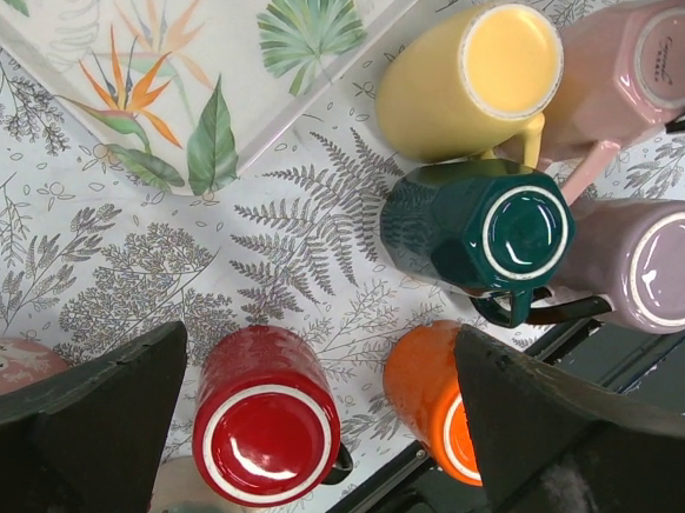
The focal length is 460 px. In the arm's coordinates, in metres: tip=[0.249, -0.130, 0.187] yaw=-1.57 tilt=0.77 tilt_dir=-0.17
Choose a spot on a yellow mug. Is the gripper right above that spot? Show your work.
Yellow mug: pixel (471, 85)
Spot straight below the gripper: (278, 274)
Gap right in the picture ≈ 0.085 m
Gap up in the picture ≈ 0.104 m
Picture right, in the arm's axes = (cos(yaw), sin(yaw)) = (cos(-1.57), sin(-1.57)) = (0.001, -1.000)
Picture up, in the arm's axes = (-sin(yaw), cos(yaw)) = (1.000, 0.001)
Move = gap right × picture right + gap up × picture up = 0.085 × (0.001, -1.000) + 0.104 × (1.000, 0.001) = (0.104, -0.085) m
Goal = tip + move = (0.249, -0.130) + (0.104, -0.085) = (0.353, -0.215) m
Length of the move = √(0.104² + (-0.085)²) = 0.134 m
Lined up (within 0.02 m)? 0.134 ≥ 0.02, so no
